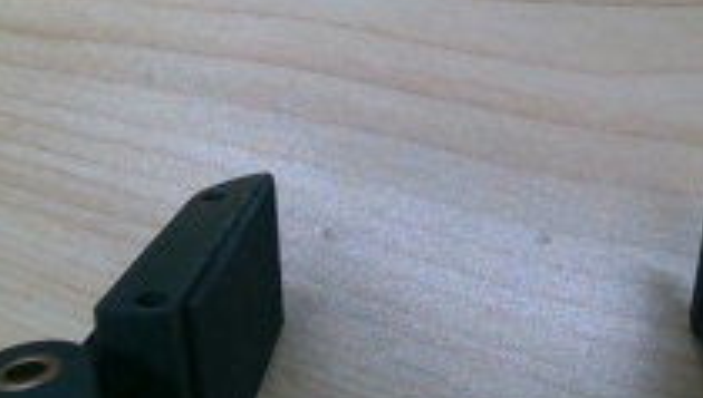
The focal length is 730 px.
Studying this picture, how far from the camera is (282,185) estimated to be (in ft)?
0.397

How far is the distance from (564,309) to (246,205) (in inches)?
1.99

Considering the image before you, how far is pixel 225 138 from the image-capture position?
12.6 cm

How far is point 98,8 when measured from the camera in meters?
0.143

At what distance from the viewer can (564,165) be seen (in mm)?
118

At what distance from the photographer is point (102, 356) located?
67 millimetres

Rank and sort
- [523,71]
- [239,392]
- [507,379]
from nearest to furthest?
1. [239,392]
2. [507,379]
3. [523,71]

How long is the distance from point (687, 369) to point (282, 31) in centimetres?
9.0

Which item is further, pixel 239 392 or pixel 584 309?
pixel 584 309

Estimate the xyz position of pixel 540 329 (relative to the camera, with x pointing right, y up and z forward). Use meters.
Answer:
(0.028, -0.019, 0.105)

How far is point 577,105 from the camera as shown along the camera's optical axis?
4.87 inches

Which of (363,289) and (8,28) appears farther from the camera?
(8,28)

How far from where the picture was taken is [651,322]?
0.339 feet

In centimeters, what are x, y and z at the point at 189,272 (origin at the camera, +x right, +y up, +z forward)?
(-1.5, -0.7, 7.2)

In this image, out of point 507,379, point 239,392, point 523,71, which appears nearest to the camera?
point 239,392

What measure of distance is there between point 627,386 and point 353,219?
4.8 centimetres

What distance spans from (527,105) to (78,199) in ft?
0.250

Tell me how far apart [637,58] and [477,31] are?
0.030 meters

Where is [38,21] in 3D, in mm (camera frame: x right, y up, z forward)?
(-58, 33, 143)

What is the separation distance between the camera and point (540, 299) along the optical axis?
0.351 feet

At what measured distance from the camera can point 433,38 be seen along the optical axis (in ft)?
0.438

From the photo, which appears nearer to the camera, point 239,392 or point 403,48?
point 239,392
